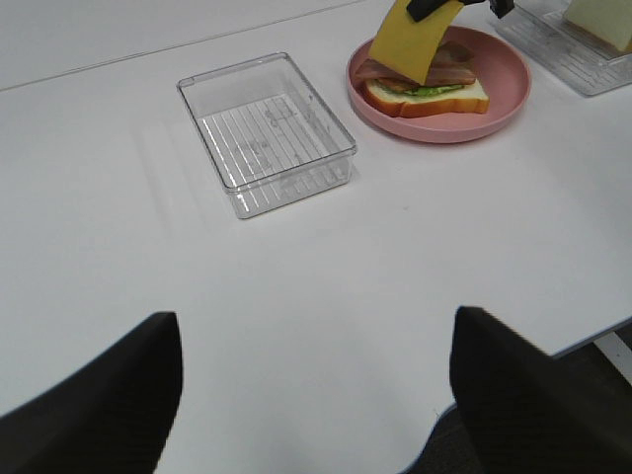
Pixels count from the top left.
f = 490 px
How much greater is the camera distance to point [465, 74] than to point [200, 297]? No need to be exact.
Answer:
Just about 15 centimeters.
